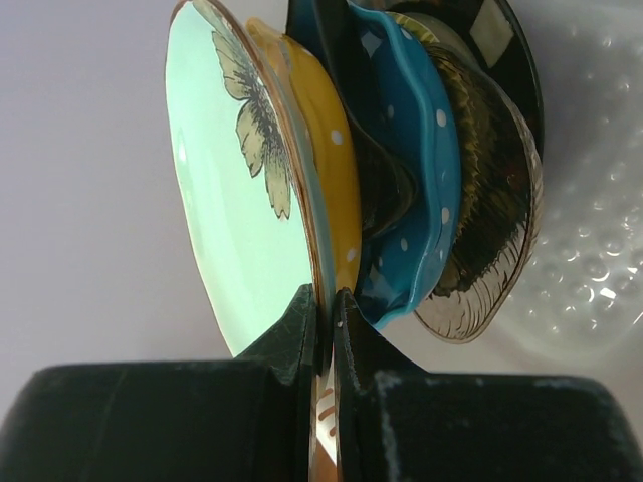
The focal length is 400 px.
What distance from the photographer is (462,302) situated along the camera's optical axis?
8.85 inches

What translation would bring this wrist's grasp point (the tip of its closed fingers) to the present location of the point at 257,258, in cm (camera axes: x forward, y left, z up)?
(5.3, 3.5, 1.2)

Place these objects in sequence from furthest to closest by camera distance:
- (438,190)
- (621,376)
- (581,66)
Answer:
(621,376)
(581,66)
(438,190)

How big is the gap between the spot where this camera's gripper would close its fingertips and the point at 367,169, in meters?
0.051

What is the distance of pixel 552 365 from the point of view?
262mm

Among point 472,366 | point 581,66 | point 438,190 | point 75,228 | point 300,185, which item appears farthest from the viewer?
point 75,228

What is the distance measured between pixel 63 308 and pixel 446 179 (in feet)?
1.662

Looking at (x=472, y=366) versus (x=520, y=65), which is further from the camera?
(x=472, y=366)

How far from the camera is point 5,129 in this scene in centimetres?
33.0

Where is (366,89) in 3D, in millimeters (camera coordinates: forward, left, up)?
(181, -17, 72)

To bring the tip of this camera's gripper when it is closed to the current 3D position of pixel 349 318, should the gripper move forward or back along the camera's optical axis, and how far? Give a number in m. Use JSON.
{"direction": "back", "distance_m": 0.040}

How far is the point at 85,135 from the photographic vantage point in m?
0.367

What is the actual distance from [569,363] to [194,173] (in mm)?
269

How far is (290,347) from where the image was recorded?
89 millimetres

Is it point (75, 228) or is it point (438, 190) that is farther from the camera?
point (75, 228)

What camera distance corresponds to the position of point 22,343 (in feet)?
1.602

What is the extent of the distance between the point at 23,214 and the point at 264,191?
342 millimetres

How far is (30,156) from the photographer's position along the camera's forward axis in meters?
0.353

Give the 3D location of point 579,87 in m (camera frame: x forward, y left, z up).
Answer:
(0.210, -0.134, 0.086)

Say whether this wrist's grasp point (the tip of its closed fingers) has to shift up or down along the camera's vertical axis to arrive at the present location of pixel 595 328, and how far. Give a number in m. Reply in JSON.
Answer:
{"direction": "down", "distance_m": 0.031}

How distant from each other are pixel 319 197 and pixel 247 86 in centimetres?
7.6

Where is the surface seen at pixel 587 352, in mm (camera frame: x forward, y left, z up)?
(240, -159, -65)

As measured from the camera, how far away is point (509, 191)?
0.179m

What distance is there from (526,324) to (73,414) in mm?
290

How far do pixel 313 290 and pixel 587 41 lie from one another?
0.196m

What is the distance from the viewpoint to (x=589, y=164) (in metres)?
0.215
